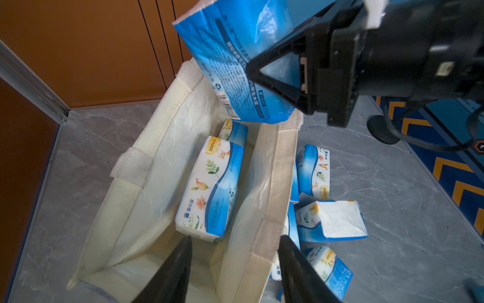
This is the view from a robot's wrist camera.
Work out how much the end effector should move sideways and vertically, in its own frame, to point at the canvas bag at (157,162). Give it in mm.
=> left: 107, down: 29
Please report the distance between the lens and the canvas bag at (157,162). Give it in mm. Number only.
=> 227
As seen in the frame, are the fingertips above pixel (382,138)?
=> no
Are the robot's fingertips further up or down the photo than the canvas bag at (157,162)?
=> down
